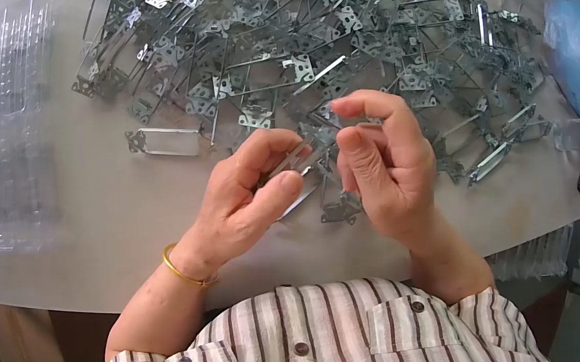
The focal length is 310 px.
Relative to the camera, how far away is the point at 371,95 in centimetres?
21.3

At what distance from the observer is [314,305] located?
27.3cm

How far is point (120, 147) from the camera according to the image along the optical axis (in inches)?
13.32

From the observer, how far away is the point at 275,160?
0.912 ft

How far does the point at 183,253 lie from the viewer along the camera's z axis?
0.28 metres

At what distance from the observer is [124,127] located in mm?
333

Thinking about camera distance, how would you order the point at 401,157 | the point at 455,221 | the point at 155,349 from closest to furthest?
the point at 401,157, the point at 155,349, the point at 455,221

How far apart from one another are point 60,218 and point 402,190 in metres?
0.40

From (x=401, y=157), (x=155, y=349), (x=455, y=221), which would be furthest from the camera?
(x=455, y=221)

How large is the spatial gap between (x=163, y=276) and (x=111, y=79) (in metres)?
0.24

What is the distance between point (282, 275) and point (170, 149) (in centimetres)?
20.3

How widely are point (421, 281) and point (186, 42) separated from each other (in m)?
0.40

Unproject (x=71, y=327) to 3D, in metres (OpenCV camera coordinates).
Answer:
(-0.583, 0.405, 0.624)

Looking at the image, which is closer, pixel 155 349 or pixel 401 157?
pixel 401 157

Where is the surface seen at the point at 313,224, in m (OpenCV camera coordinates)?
(0.028, 0.051, 0.368)

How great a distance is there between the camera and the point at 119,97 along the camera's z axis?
326 mm

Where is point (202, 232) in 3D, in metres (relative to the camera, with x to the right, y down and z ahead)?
(-0.077, 0.046, 0.267)

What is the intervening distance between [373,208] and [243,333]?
151 mm

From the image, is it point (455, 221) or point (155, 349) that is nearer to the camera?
point (155, 349)

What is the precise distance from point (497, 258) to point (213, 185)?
2.502 feet

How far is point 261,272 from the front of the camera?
1.213 feet

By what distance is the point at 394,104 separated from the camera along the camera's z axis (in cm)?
20.8
